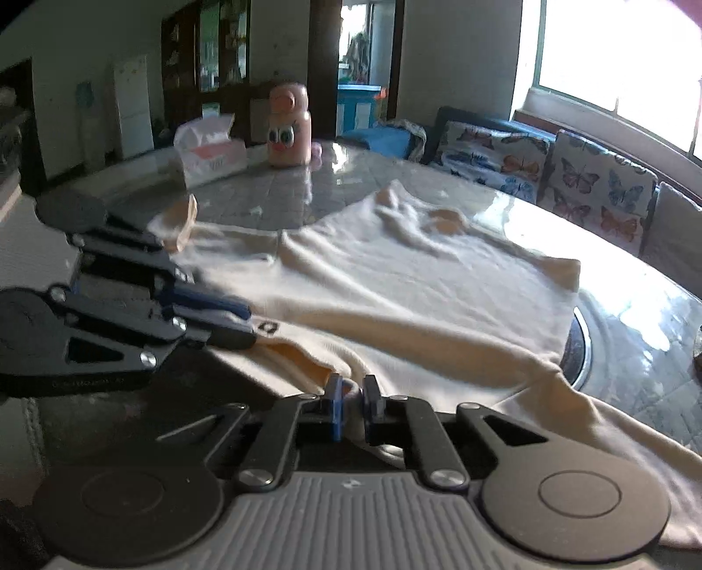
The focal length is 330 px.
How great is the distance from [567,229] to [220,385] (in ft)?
1.734

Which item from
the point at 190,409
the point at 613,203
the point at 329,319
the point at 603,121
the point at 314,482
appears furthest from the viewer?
the point at 603,121

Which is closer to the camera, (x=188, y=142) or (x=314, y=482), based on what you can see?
(x=314, y=482)

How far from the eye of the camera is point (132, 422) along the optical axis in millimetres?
162

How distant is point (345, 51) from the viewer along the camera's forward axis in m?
3.003

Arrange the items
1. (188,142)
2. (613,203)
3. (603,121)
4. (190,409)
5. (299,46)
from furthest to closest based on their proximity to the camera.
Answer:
1. (299,46)
2. (603,121)
3. (613,203)
4. (188,142)
5. (190,409)

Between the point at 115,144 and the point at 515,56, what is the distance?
4419mm

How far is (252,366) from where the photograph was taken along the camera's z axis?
16.1cm

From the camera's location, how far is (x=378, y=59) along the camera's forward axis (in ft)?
10.747

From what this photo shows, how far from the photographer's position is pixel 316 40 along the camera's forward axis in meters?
1.950

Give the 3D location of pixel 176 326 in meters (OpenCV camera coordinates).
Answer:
(-0.084, 0.012, 0.138)

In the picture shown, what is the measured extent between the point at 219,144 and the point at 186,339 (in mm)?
461

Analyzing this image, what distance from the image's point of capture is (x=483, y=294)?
28.8 cm

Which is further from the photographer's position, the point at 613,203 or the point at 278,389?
the point at 613,203

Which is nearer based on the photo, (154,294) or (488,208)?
(154,294)

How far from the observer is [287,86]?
46.8 cm

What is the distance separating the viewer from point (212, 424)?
78 millimetres

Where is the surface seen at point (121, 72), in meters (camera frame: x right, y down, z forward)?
(-2.838, -2.822, 2.417)

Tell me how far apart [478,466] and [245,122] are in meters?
3.387

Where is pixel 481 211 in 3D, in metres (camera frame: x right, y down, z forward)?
(0.192, -0.136, 0.447)

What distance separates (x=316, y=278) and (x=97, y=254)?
7.19 inches

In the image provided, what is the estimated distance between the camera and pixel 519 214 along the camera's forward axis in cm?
45.8

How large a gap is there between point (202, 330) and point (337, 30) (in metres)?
2.898
